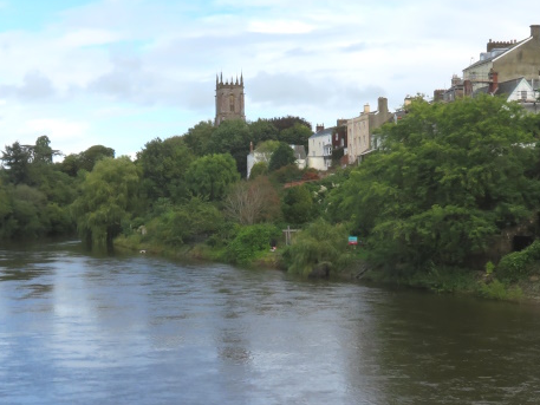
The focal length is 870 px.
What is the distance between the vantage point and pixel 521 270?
1636 inches

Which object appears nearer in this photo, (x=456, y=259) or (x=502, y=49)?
(x=456, y=259)

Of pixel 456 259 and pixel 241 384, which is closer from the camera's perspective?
pixel 241 384

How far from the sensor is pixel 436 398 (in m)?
22.3

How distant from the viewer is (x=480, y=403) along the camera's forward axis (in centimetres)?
2167

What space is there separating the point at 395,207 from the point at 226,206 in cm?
2932

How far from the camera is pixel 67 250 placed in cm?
7658

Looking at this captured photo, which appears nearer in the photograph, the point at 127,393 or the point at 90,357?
the point at 127,393

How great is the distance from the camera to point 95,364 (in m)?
26.0

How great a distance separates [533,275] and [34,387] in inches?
1018

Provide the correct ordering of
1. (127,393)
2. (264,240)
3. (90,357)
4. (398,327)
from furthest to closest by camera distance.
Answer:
1. (264,240)
2. (398,327)
3. (90,357)
4. (127,393)

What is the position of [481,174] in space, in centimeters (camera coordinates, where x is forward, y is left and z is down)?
(4338, -1045, -141)

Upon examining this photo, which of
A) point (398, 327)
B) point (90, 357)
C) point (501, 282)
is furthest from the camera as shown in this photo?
point (501, 282)

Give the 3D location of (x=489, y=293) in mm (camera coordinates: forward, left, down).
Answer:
(41265, -10293, 4264)

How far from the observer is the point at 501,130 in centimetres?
4392

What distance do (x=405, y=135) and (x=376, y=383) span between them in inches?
1008

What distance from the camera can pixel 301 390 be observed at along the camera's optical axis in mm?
23272

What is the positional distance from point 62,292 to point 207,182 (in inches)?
1403

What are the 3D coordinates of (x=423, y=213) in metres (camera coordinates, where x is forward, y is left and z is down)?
(44.37, -7.77, 0.53)

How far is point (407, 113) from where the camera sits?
159ft

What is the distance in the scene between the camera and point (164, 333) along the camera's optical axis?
31.4m

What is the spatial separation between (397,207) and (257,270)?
13.9 meters

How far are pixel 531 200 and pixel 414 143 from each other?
265 inches
